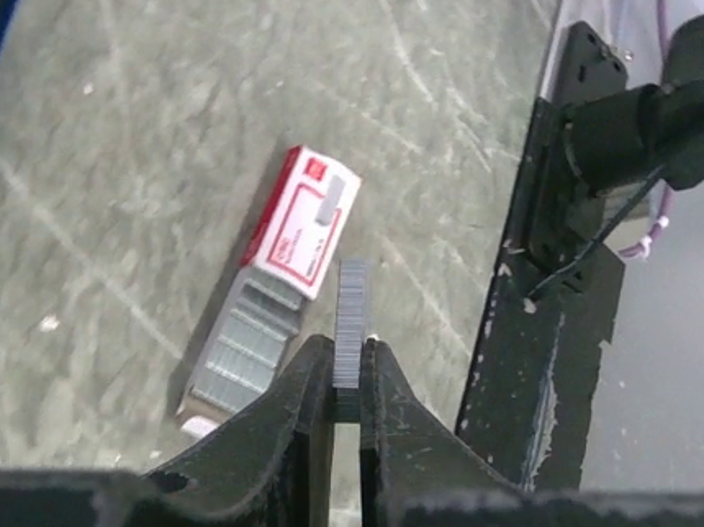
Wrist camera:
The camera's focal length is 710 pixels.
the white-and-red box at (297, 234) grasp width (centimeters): 3.7
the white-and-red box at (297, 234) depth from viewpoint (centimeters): 32.9
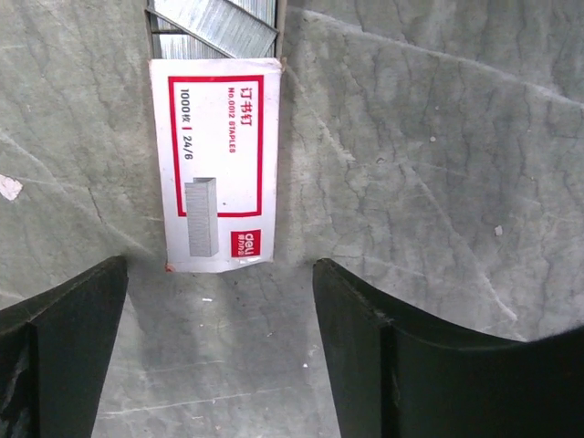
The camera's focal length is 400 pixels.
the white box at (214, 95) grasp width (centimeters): 3.7
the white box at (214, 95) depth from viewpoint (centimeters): 11.5
